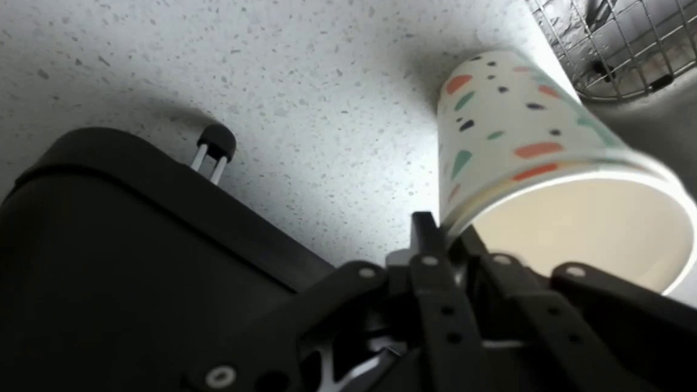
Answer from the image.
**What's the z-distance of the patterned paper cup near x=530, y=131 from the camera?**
15.2 cm

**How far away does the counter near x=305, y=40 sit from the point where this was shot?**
22.3 cm

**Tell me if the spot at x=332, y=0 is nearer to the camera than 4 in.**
Nope

